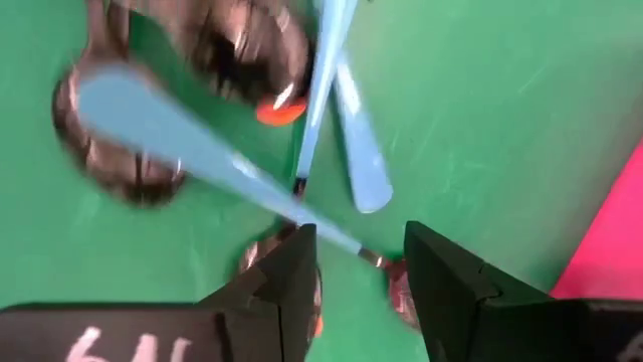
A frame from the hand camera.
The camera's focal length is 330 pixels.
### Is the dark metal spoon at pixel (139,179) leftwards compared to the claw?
Yes.

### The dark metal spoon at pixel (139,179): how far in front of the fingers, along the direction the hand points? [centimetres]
1.1

